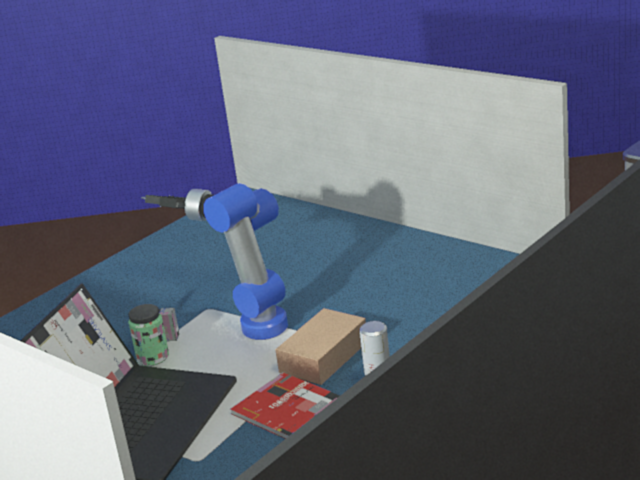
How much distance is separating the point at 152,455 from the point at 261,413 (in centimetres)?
22.8

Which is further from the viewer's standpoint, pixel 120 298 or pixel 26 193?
pixel 26 193

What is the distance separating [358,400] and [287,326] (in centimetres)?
82.9

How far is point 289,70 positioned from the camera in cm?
300.6

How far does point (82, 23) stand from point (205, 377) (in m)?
2.582

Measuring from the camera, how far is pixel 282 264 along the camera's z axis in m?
2.849

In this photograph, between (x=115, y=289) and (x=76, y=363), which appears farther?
(x=115, y=289)

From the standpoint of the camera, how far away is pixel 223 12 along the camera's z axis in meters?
4.601

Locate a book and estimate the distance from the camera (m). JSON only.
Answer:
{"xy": [283, 405], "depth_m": 2.275}

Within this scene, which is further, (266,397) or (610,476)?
(610,476)

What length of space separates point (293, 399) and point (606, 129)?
2986 millimetres

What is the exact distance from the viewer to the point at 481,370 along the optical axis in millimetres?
2022

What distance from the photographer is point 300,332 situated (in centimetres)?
242.6

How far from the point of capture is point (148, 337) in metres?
2.453

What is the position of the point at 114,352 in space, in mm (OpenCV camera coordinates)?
(-432, 237, 2428)

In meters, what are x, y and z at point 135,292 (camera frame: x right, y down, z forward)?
(-0.449, 0.128, 2.806)

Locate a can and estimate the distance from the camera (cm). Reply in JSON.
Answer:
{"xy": [374, 344], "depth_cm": 225.6}

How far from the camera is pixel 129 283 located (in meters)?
2.852

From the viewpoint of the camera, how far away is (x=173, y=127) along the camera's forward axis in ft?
15.772
